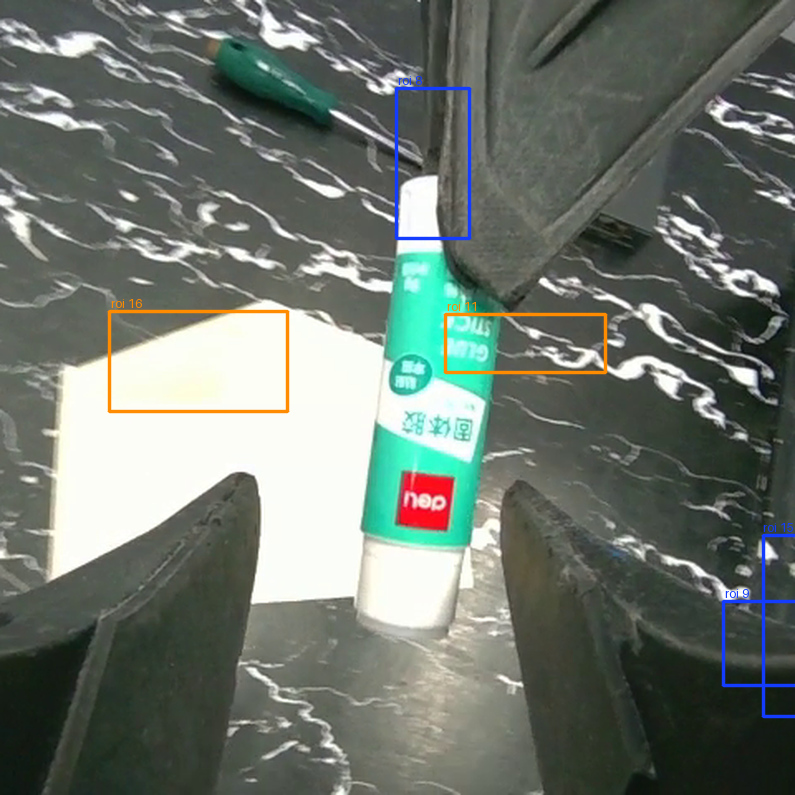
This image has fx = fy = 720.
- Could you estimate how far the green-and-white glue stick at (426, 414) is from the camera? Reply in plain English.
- 115 millimeters, roughly.
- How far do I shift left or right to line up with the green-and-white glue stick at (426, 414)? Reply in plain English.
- Close to 9 millimeters right.
